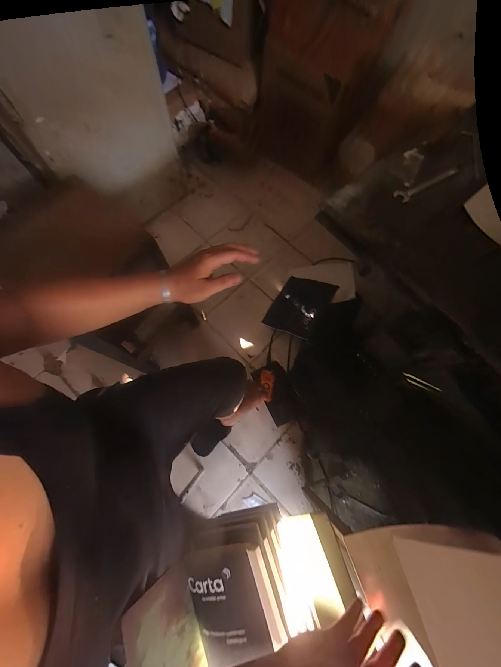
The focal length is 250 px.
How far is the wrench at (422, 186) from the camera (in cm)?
43.0
